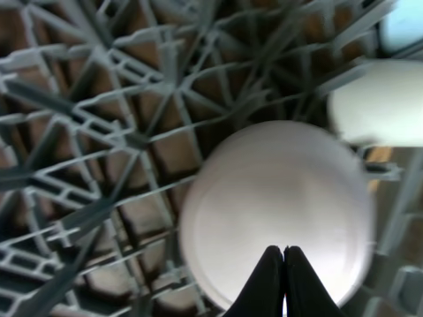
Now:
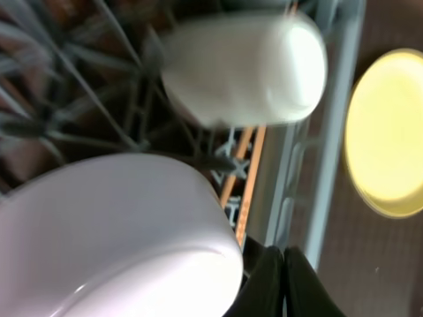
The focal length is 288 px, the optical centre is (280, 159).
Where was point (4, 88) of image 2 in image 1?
[226, 84]
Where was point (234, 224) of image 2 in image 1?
hidden
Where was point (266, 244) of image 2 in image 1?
[379, 250]
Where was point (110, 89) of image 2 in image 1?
[286, 98]
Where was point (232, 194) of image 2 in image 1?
hidden
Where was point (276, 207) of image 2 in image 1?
[395, 220]
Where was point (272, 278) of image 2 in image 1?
on the gripper
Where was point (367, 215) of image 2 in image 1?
out of view
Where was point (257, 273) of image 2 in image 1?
on the gripper
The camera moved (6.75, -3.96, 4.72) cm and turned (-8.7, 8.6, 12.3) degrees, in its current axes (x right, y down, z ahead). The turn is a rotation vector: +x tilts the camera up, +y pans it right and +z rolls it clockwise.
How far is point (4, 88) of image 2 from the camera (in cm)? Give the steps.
Same point in image 1: (226, 84)
Lens distortion: small
Corrected for the turn = (226, 84) rotated by (8.7, -8.6, -12.3) degrees = (154, 50)
Disparity in x = 154 - 4 = 150 px
Pixels from centre = 154 - 280 = -126 px
Depth = (focal length * move right - pixels from centre * move ahead) / disparity = (288 * 6.75 - (-126) * 4.72) / 150 = (1944 - (-594.72)) / 150 = 2538.72 / 150 = 16.9 cm
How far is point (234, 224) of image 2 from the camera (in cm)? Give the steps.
Same point in image 1: hidden, so can't triangulate
Estimated depth ≈ 23.6 cm
